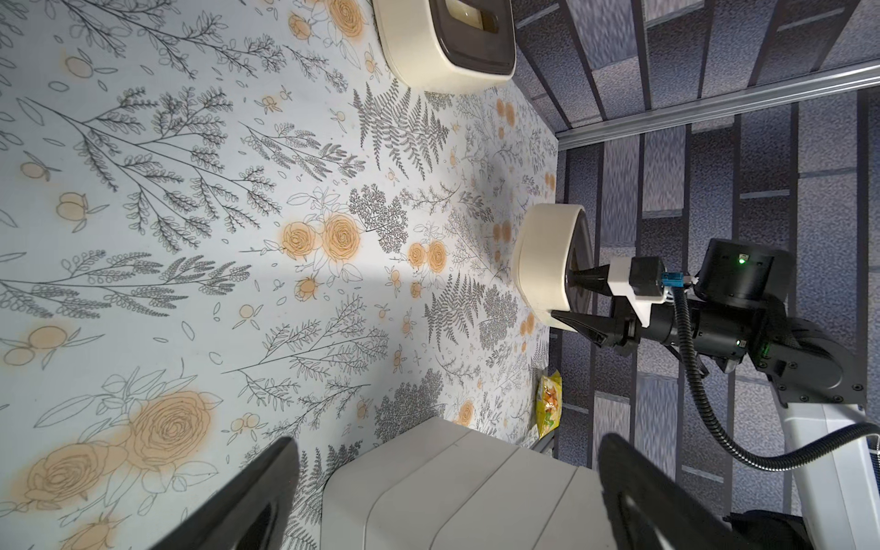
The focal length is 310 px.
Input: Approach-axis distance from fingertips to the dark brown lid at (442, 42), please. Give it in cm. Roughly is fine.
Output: 29 centimetres
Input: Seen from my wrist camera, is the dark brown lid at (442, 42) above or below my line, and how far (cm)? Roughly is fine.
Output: up: 14 centimetres
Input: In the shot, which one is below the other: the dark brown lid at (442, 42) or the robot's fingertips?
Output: the robot's fingertips
